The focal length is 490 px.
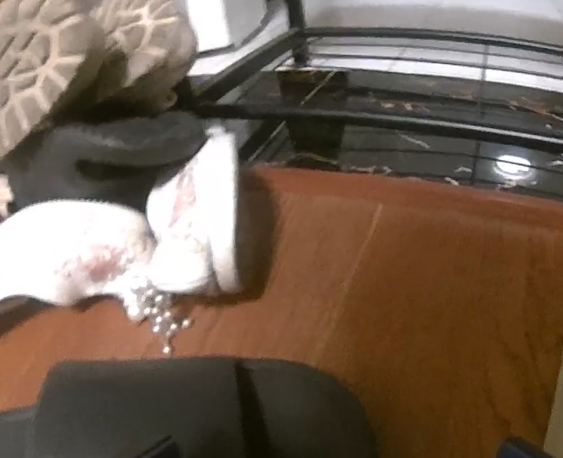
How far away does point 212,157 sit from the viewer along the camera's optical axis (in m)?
0.297

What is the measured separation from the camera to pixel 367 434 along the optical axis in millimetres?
192

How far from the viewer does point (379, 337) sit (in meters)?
0.268

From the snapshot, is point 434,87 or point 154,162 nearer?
point 154,162

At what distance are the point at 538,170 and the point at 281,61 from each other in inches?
17.07

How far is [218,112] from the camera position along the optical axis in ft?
1.449

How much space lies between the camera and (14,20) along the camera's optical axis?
265mm

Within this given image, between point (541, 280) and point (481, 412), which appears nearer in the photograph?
point (481, 412)

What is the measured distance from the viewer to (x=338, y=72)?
637 millimetres

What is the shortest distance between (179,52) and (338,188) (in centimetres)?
16.8

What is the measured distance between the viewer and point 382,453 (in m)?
0.210

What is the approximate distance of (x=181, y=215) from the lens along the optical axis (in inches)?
11.05

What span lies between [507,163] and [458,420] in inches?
10.42

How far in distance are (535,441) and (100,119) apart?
315 mm

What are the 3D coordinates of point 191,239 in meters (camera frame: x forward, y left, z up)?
(0.268, 0.050, -0.005)

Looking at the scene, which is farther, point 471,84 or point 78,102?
point 471,84

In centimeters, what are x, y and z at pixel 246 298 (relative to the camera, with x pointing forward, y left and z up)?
(31.2, 2.3, -4.4)

